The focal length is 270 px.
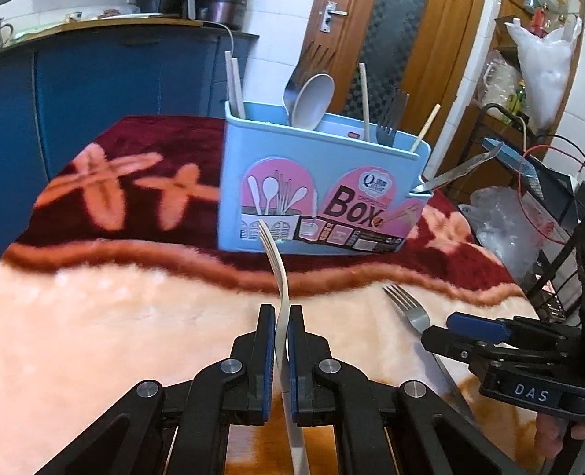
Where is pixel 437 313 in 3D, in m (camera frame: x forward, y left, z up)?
(0.207, -0.127, -0.066)

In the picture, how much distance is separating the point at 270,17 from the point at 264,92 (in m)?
0.46

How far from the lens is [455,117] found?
3.878 feet

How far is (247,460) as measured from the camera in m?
0.10

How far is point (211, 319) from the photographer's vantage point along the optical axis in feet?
0.52

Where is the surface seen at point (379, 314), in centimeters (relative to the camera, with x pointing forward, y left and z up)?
(19.3, -6.6, -5.8)

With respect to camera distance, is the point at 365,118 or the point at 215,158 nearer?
the point at 365,118

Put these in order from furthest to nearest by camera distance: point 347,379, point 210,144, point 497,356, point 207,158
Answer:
point 210,144, point 207,158, point 497,356, point 347,379

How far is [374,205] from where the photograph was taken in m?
0.21

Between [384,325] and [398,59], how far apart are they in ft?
4.63

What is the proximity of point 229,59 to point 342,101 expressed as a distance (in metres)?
1.30

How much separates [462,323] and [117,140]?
0.46 m

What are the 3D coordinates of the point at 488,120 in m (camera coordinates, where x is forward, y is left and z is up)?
(0.832, -0.818, 0.488)

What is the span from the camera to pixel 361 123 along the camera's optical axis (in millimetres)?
225

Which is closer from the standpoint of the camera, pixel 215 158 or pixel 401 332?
pixel 401 332

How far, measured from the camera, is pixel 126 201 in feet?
0.73

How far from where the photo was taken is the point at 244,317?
0.17 meters

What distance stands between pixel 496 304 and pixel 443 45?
4.632 feet

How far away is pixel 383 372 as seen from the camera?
0.515ft

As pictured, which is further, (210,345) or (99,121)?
(99,121)

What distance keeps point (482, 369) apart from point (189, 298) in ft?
0.62

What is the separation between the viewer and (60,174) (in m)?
0.22

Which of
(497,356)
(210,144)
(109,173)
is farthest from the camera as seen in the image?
(210,144)
